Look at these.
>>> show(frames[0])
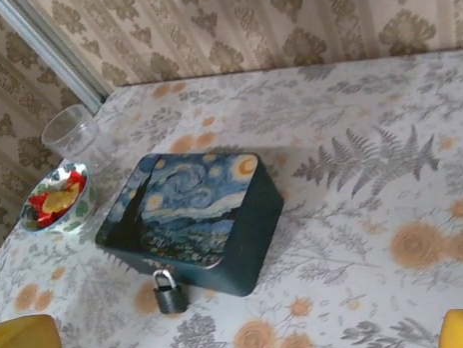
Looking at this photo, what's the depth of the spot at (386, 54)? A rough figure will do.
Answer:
522 mm
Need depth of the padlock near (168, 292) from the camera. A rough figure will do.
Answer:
402 mm
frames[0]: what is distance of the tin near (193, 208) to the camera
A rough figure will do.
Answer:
392 mm
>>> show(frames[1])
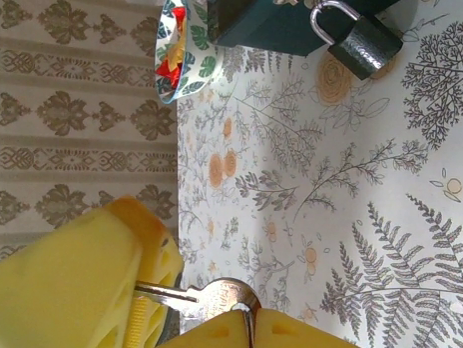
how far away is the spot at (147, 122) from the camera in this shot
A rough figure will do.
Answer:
654 mm
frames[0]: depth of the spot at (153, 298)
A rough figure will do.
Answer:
443 mm
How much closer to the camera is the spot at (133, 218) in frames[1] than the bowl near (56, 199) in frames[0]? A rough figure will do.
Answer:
477 mm
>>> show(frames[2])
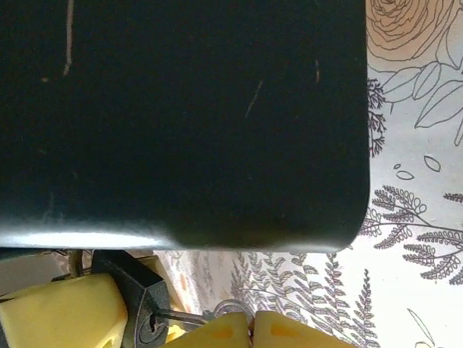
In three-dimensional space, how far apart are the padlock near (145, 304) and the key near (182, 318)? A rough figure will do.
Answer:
22 mm
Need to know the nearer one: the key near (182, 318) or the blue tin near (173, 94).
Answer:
the blue tin
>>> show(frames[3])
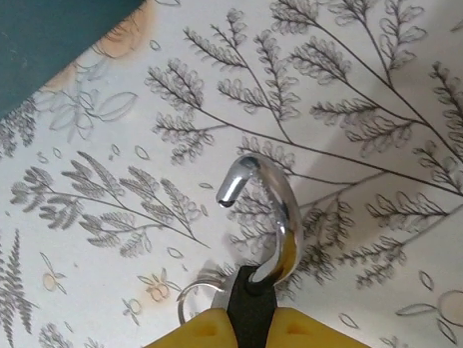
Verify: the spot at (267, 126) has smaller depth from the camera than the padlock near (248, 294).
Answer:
no
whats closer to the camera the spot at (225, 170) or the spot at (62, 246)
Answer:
the spot at (225, 170)
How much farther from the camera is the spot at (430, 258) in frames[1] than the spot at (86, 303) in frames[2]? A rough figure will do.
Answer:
78 mm
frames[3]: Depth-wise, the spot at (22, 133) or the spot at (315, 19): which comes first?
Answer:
the spot at (315, 19)
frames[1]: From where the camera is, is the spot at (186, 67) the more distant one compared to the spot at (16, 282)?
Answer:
yes
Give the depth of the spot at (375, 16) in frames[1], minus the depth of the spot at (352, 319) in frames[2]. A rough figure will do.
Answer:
87 mm
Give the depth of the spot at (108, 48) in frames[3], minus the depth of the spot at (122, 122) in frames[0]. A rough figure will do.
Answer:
-582 mm
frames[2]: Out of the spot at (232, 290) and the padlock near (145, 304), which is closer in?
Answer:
the padlock near (145, 304)
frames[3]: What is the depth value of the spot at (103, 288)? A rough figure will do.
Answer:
155 mm
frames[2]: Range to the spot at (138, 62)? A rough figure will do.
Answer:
51 mm
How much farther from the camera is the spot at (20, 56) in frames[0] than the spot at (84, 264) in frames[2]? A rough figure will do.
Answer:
614 mm
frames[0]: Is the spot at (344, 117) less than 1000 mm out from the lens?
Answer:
yes
